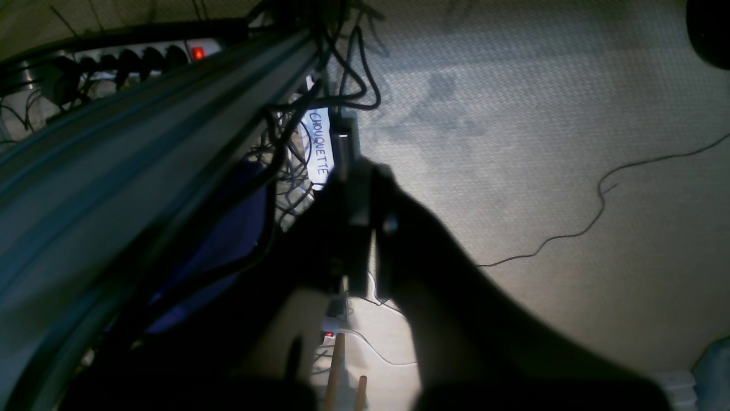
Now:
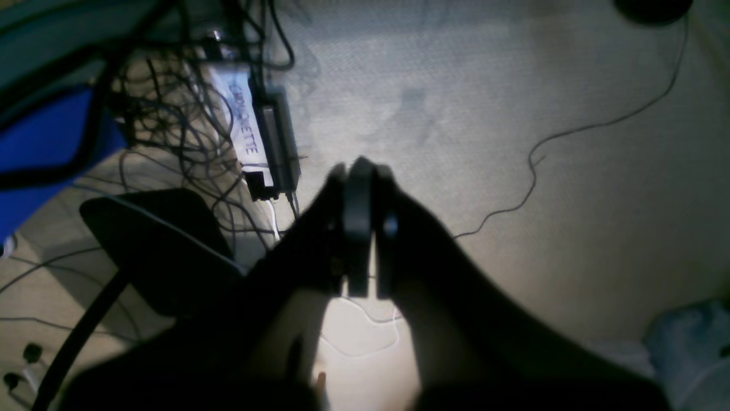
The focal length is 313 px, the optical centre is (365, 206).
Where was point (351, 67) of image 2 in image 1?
[422, 95]
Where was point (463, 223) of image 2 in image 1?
[520, 245]
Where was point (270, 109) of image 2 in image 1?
[345, 135]
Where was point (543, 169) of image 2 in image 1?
[614, 197]
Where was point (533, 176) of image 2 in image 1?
[601, 204]
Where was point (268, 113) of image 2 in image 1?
[342, 138]
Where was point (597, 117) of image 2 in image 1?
[678, 148]
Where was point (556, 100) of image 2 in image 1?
[634, 129]
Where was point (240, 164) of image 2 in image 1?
[311, 183]
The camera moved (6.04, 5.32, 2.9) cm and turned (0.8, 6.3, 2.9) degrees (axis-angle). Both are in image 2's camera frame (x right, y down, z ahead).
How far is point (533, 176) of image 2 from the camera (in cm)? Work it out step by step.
In image 1: (601, 204)
Lens distortion: small
Without the rotation = (601, 204) rotated by (-0.8, -6.3, -2.9) degrees = (551, 198)
Shift in y = 198 - 176 = 22 px
Pixels from centre = 198 - 206 = -8 px
Depth = (focal length × move down - pixels from centre × move ahead) / shift = (313 × 5.32 - (-8) × 2.9) / 22 = (1665.16 - (-23.2)) / 22 = 1688.36 / 22 = 76.7 cm
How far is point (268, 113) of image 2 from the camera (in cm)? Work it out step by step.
In image 1: (342, 138)
Lens distortion: small
Without the rotation = (342, 138) rotated by (-0.8, -6.3, -2.9) degrees = (304, 144)
Shift in x = 304 - 268 = 36 px
Pixels from centre = 304 - 365 = -61 px
Depth = (focal length × move right - pixels from centre × move ahead) / shift = (313 × 6.04 - (-61) × 2.9) / 36 = (1890.52 - (-176.9)) / 36 = 2067.42 / 36 = 57.4 cm
